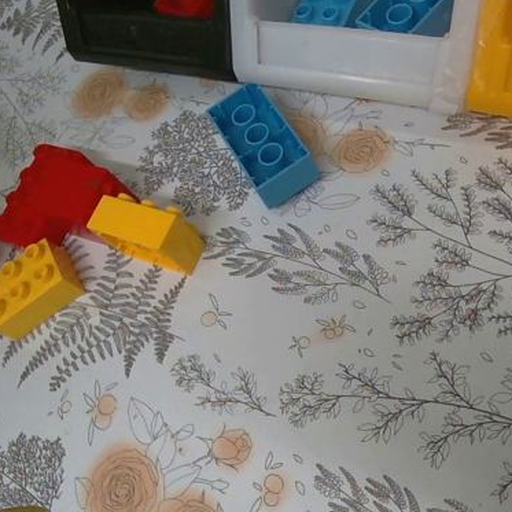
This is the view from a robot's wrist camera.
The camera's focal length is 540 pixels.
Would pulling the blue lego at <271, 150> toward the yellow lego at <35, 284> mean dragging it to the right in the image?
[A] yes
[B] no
B
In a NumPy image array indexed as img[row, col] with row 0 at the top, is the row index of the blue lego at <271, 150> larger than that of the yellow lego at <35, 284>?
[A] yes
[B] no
B
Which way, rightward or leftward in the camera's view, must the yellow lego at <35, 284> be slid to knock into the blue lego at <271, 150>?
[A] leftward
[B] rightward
B
